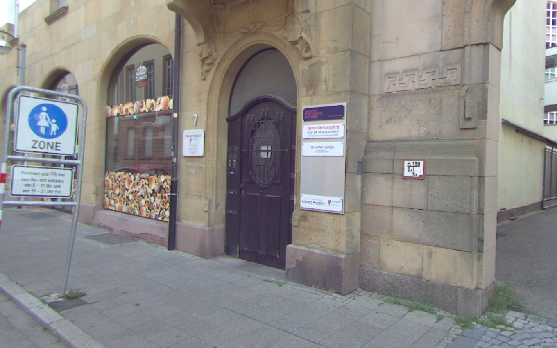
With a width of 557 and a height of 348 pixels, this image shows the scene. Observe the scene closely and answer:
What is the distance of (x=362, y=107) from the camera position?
4714 millimetres

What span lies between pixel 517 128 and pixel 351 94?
27.6 ft

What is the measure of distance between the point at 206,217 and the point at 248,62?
95.2 inches

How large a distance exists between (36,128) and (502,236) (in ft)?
23.6

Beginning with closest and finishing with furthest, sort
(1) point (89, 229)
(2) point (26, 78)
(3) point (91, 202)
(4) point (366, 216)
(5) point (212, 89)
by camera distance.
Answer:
(4) point (366, 216), (5) point (212, 89), (1) point (89, 229), (3) point (91, 202), (2) point (26, 78)

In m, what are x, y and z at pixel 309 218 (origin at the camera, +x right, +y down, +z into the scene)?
(0.37, 0.51, 4.80)

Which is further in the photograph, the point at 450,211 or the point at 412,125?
the point at 412,125

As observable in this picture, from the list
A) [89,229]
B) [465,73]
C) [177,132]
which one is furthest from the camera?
[89,229]

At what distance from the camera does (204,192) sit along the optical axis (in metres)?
6.27

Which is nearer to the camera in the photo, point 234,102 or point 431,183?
point 431,183

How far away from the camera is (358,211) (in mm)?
4676

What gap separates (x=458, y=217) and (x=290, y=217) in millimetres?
1929

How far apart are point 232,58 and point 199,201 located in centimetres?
215

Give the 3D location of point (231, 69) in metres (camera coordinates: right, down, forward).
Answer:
(-0.72, -1.53, 6.12)

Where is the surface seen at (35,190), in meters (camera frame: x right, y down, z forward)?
(-2.64, 0.17, 4.44)

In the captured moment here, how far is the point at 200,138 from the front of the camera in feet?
20.8

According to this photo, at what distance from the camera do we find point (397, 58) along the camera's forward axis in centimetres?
450

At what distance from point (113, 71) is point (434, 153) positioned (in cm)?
761

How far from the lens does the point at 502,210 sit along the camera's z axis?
980cm

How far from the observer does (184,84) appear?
260 inches

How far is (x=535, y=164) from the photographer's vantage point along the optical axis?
12999 mm

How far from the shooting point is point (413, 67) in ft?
14.2

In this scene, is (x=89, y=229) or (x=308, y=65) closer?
(x=308, y=65)
